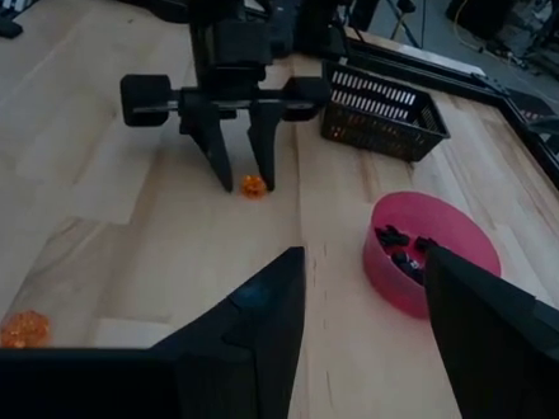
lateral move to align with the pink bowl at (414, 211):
right: 7.5 cm
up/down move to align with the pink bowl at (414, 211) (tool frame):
down: 10.1 cm
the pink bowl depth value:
39.6 cm
